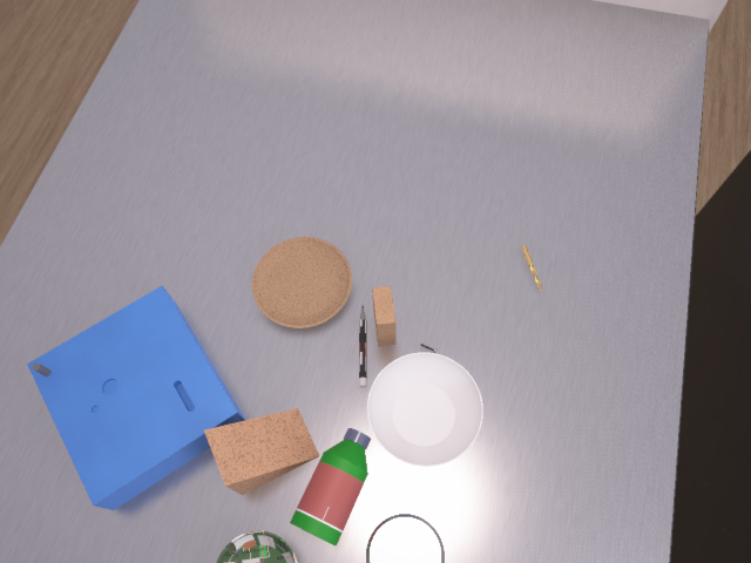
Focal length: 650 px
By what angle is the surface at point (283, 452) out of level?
~40 deg

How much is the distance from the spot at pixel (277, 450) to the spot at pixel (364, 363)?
~15.1 centimetres

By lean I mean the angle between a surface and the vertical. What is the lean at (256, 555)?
~90 deg

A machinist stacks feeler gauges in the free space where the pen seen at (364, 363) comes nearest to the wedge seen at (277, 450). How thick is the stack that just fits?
~7.9 centimetres

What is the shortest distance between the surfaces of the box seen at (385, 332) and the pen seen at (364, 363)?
~1.1 centimetres

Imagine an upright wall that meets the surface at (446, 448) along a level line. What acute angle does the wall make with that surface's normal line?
~44 deg

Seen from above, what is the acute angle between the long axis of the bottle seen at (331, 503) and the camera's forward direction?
~28 deg

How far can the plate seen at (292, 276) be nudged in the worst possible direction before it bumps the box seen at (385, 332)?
~3.7 centimetres

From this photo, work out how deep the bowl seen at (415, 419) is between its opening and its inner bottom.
~3.6 centimetres

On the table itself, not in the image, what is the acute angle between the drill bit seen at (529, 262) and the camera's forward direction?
~11 deg

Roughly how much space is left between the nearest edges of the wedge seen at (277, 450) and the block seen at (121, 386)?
~0.5 centimetres

